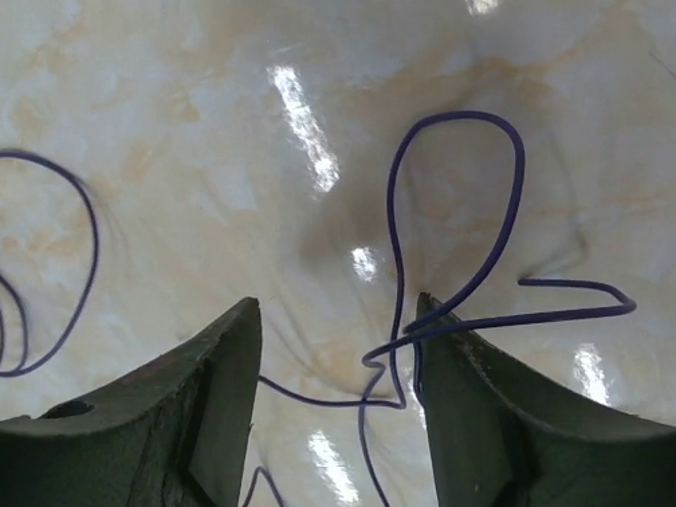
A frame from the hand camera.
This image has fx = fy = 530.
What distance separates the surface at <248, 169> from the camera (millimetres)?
151 mm
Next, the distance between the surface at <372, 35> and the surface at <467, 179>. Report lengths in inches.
1.6 in
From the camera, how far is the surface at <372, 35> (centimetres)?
12.1 cm
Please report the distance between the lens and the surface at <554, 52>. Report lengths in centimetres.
10.9 cm
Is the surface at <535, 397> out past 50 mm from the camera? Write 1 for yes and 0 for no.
1
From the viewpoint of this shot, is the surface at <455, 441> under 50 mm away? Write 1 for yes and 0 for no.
0
